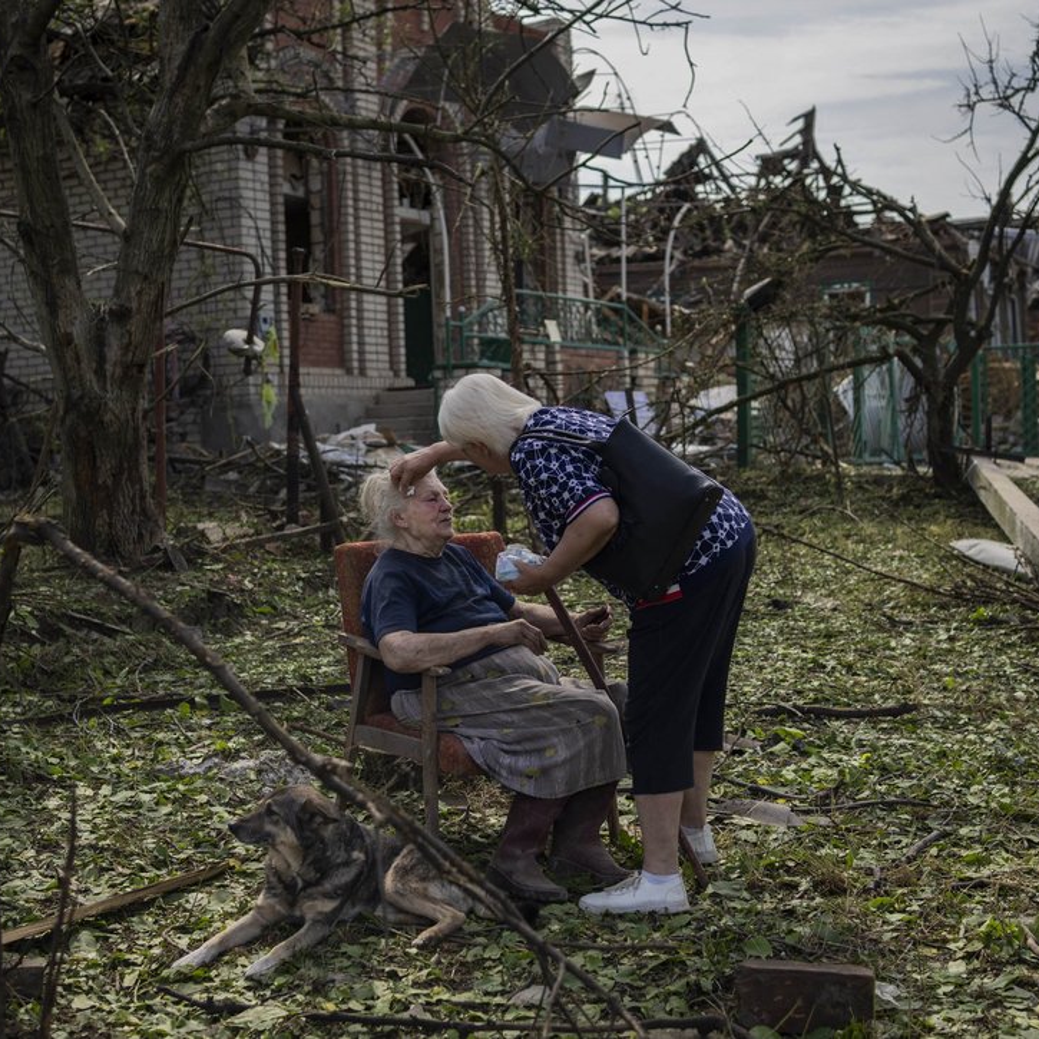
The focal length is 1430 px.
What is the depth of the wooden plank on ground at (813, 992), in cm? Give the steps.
Edge pixels: (733, 994), (875, 1003)
Physical size ≈ 33.6 cm
Size in pixels = √((875 - 733)² + (1003 - 994)²) = 142 px
Distance from the camera = focal length × physical size / size in pixels = 1430 × 33.6 / 142 = 338.4 cm
